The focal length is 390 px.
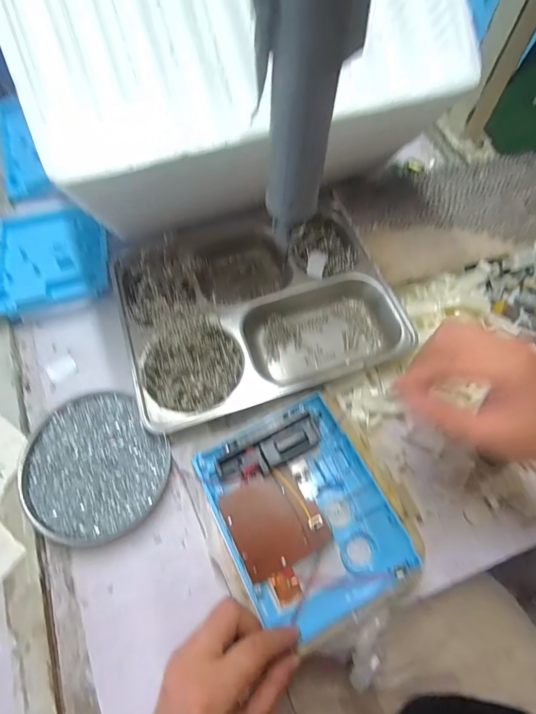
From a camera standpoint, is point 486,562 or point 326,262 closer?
point 486,562

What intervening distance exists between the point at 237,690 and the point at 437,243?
0.45 meters

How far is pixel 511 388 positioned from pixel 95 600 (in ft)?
1.22

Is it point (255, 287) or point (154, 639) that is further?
point (255, 287)

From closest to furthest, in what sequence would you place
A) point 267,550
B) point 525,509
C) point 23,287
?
point 267,550
point 525,509
point 23,287

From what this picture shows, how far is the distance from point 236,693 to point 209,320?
29.7 cm

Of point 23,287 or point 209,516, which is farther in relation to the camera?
point 23,287

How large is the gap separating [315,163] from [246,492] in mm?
259

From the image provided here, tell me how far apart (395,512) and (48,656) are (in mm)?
309

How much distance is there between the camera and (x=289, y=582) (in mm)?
318

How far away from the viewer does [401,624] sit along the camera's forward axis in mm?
382

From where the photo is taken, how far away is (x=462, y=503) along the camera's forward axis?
1.210ft

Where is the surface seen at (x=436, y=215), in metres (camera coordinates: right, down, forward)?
(0.201, -0.168, 0.467)

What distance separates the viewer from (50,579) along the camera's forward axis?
34.5cm

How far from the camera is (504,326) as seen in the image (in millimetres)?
417

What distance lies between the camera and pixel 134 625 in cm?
33.7

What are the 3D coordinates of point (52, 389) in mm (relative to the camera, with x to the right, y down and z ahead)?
(-229, 35, 418)

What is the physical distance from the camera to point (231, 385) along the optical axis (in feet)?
1.27

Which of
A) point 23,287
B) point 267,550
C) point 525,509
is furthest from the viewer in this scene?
point 23,287

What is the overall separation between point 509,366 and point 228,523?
243 mm

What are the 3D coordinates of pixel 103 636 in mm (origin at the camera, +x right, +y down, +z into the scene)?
(-139, 236, 333)

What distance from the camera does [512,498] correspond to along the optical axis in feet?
1.19

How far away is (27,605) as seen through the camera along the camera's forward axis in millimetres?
331
